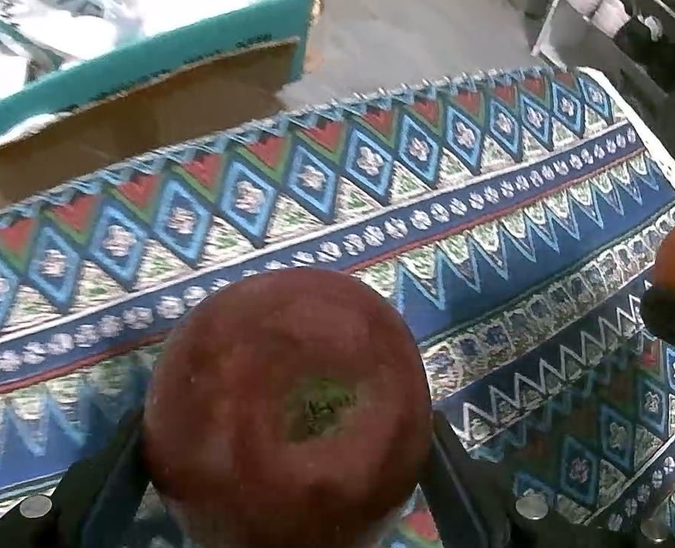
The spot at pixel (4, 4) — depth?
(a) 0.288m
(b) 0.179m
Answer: (a) 0.288m
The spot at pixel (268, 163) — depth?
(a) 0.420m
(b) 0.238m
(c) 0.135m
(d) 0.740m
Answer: (b) 0.238m
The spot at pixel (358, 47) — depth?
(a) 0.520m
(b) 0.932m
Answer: (b) 0.932m
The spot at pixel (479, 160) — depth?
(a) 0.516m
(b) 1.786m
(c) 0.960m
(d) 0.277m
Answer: (d) 0.277m
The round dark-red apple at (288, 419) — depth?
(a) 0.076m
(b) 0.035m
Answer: (a) 0.076m
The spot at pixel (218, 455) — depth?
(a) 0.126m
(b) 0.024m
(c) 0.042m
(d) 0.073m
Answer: (d) 0.073m
